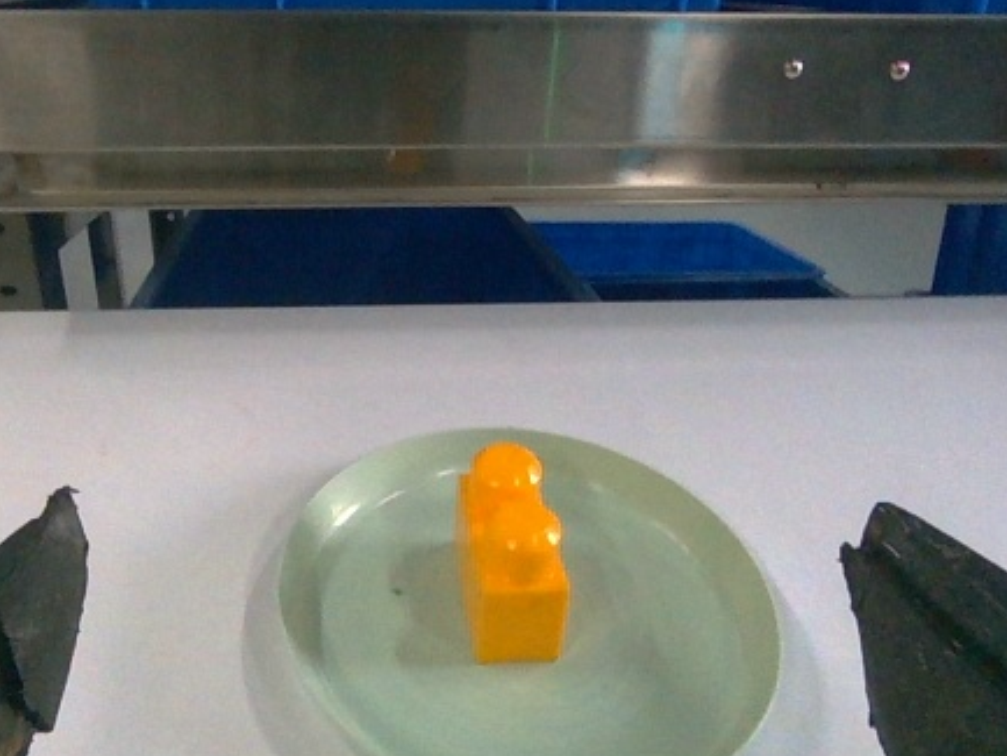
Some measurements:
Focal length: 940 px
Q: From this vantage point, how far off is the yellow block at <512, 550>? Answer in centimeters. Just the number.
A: 31.0
